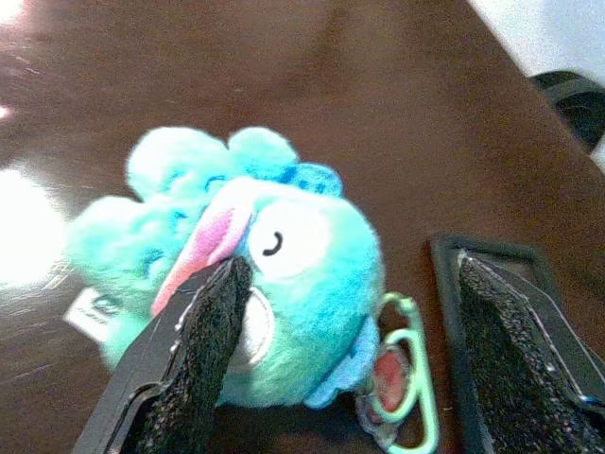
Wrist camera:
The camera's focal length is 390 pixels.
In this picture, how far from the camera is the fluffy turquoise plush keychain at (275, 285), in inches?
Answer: 4.2 inches
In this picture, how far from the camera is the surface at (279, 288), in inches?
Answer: 4.2 inches
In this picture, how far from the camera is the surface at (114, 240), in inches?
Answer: 4.0 inches
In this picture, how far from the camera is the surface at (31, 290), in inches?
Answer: 4.9 inches
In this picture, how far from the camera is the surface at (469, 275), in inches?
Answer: 3.9 inches
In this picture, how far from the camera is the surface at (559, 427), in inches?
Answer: 2.5 inches
